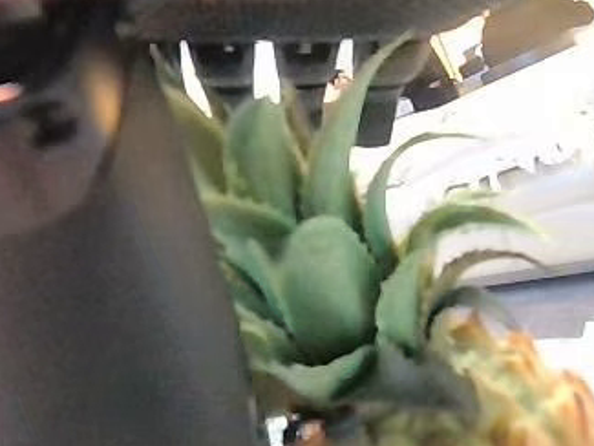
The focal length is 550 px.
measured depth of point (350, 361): 4.0 in
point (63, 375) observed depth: 2.8 in
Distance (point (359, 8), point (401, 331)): 2.4 in
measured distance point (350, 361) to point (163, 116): 2.3 in
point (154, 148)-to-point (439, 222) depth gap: 2.0 in
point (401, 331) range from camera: 4.1 in
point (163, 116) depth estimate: 2.6 in
